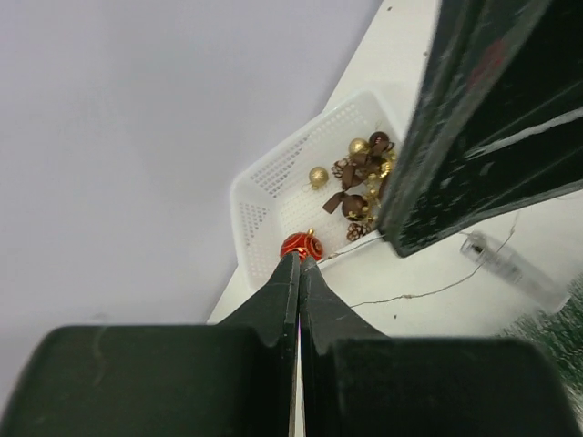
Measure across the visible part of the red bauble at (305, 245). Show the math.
Physical span ~ 6.8 cm
Endpoints: (281, 245), (321, 245)
Span in pixels = 321 - 281 = 40 px
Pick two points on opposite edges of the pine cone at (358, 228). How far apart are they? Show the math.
Physical span ~ 4.0 cm
Endpoints: (346, 236), (367, 224)
Span in pixels = sqrt((367 - 346)**2 + (236 - 224)**2) = 24 px
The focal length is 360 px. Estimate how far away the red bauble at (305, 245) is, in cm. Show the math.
Distance from the camera = focal length * physical span / span in pixels = 360 * 6.8 / 40 = 61.2 cm
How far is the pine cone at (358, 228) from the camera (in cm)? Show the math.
Distance from the camera = focal length * physical span / span in pixels = 360 * 4.0 / 24 = 60.0 cm
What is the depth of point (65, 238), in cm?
54.9
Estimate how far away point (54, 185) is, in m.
0.513
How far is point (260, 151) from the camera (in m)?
0.738
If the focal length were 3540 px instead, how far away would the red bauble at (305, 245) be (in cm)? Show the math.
Distance from the camera = focal length * physical span / span in pixels = 3540 * 6.8 / 40 = 601.8 cm
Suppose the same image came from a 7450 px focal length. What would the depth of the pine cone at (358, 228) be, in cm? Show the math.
Distance from the camera = focal length * physical span / span in pixels = 7450 * 4.0 / 24 = 1241.7 cm
